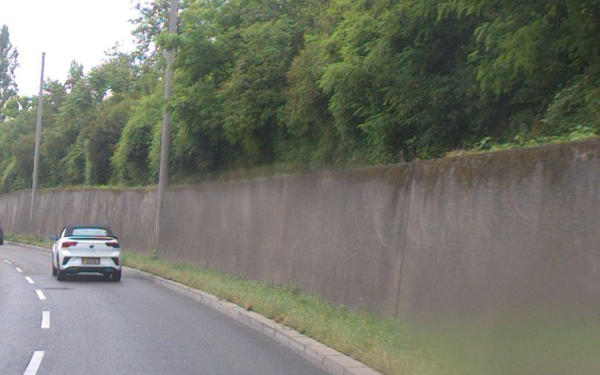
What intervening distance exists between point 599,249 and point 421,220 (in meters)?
5.03

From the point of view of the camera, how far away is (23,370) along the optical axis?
11.3 m

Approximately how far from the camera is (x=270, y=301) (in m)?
17.4

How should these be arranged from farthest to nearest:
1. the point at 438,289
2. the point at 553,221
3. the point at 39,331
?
1. the point at 39,331
2. the point at 438,289
3. the point at 553,221

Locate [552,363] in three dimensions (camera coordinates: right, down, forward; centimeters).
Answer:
(212, 142, 921)

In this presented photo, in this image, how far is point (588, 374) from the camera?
8.68 m

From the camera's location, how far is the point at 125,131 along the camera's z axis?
148ft

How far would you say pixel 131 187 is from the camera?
46623 millimetres

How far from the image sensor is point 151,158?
40.6 m

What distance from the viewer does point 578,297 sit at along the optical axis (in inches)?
369

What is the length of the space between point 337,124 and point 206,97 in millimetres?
11037

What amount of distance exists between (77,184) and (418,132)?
1881 inches

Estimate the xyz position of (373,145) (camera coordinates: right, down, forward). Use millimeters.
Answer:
(1532, -846, 22782)

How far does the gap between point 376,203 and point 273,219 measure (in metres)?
7.23

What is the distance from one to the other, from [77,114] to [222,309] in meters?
50.5

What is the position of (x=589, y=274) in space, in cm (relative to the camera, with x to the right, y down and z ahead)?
(242, 70, 925)

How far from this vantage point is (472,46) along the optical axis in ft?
56.0

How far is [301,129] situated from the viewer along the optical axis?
26.9 meters

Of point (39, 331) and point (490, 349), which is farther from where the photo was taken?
point (39, 331)

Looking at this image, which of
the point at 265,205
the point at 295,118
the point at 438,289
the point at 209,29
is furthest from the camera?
the point at 209,29

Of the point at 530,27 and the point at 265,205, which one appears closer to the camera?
the point at 530,27

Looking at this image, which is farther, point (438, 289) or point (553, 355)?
point (438, 289)

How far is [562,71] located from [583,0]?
1.86 m
